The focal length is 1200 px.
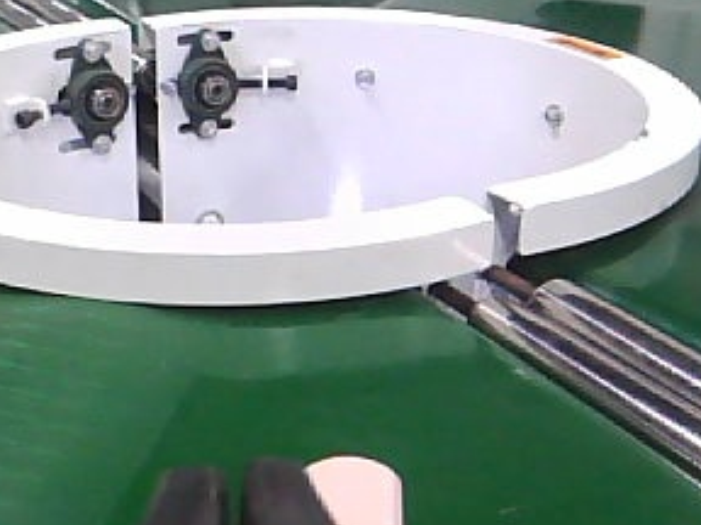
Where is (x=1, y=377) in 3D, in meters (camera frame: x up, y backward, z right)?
(-0.057, -0.582, -0.172)

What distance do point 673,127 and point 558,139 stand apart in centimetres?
21.5

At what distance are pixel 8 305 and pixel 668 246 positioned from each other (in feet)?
1.319

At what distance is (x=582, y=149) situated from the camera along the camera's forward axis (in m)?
1.018

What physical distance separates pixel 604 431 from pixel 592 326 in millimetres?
109

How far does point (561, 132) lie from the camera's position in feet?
3.473

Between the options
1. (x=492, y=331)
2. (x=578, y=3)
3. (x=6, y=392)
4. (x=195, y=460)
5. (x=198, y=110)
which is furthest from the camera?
(x=578, y=3)

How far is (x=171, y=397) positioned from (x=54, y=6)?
0.905m

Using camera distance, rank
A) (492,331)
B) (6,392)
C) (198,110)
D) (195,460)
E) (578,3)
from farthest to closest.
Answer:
(578,3), (198,110), (492,331), (6,392), (195,460)

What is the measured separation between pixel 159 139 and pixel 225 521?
1.072m

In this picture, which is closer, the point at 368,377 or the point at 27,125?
the point at 368,377

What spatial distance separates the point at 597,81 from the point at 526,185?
305mm

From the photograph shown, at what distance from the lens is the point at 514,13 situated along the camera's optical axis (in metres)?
1.379

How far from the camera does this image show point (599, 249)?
770 mm

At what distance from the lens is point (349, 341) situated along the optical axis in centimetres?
63.2

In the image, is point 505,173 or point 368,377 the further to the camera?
point 505,173

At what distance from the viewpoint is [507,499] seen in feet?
1.680

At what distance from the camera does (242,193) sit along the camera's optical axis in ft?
3.947

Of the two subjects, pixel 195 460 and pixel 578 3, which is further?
pixel 578 3

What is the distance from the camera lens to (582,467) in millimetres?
535

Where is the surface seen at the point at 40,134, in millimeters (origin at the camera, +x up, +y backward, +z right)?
(115, -1056, -277)

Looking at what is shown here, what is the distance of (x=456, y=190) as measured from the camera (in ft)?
3.694

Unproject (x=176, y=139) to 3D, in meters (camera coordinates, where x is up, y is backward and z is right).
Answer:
(0.120, -1.159, -0.168)
